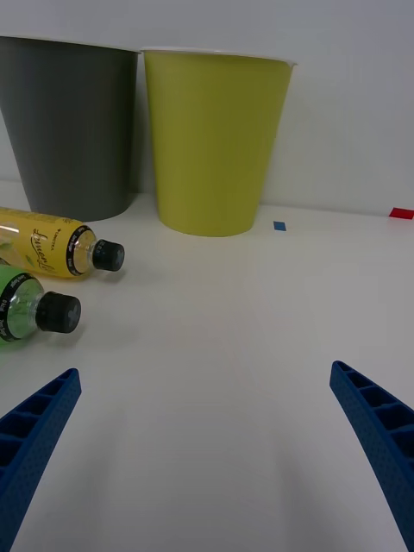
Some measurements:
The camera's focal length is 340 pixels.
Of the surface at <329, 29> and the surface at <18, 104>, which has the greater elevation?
the surface at <329, 29>

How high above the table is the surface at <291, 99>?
approximately 183 mm

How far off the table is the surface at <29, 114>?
approximately 149 mm

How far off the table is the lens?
approximately 206 mm

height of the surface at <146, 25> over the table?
approximately 265 mm

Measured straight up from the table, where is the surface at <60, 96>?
approximately 172 mm

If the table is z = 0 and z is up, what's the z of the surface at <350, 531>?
approximately 0 mm

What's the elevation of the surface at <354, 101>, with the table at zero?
approximately 189 mm

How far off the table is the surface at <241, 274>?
approximately 0 mm

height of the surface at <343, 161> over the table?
approximately 93 mm

